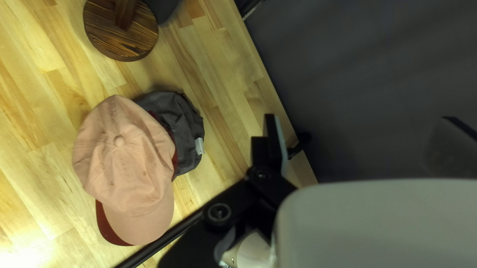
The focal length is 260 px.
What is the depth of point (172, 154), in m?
0.492
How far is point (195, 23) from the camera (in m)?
0.699
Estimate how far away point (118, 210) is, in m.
0.451
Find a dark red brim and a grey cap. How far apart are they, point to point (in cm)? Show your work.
Dark red brim: pixel (105, 225), depth ≈ 49.5 cm
Grey cap: pixel (179, 119), depth ≈ 56.7 cm
Offset in the image plane ≈ 23.9 cm
Depth offset = 56.7 − 49.5 = 7.2 cm
Straight-line distance = √(offset in the image plane² + depth offset²) = √(23.9² + 7.2²) = 25.0 cm
